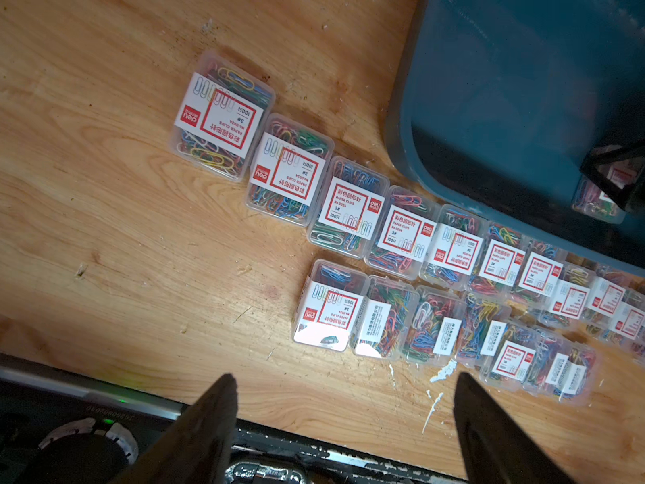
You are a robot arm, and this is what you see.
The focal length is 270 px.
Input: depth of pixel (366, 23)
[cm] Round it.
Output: approximately 21 cm
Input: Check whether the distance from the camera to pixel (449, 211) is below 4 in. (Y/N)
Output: N
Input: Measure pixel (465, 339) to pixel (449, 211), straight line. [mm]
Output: approximately 122 mm
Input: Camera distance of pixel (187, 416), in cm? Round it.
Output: approximately 8 cm
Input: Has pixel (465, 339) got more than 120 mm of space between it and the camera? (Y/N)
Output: Y
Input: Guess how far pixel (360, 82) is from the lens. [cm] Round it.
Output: approximately 22 cm
